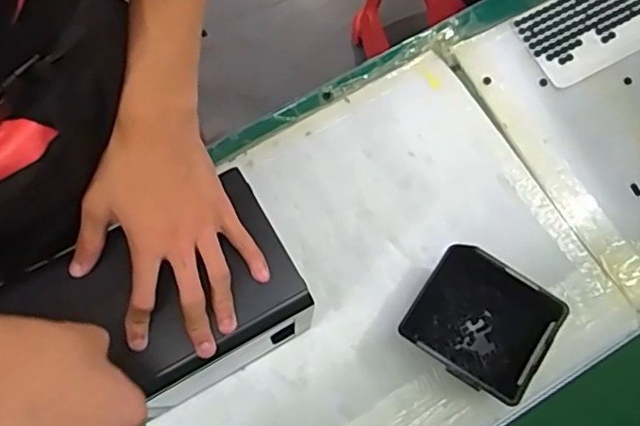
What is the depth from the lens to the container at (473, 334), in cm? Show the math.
Opposite edges: (424, 285), (543, 359)
Real size parallel to the image plane ~ 14.6 cm
Apparent size = sqrt((543 - 424)**2 + (359 - 285)**2) = 140 px
Focal length ~ 620 px
Depth = focal length * real size / apparent size = 620 * 14.6 / 140 = 64.7 cm
